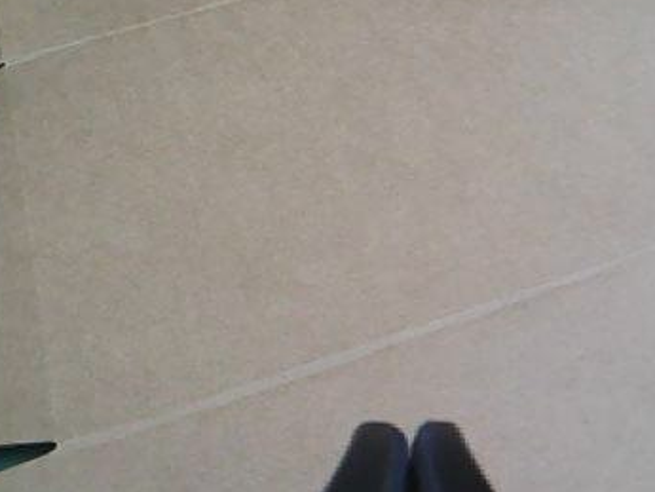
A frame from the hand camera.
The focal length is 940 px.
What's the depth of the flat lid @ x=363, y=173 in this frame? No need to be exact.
34 centimeters from the camera.
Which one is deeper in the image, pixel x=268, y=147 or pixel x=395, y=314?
pixel x=268, y=147
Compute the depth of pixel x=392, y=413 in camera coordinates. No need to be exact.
28 centimeters.
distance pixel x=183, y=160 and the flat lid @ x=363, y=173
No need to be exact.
About 7 centimeters, straight-line.
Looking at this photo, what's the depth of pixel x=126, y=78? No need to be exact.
38 centimeters or so.
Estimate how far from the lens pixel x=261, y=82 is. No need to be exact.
Its depth is about 37 centimeters.
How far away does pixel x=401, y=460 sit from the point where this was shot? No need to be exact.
About 11 centimeters from the camera.
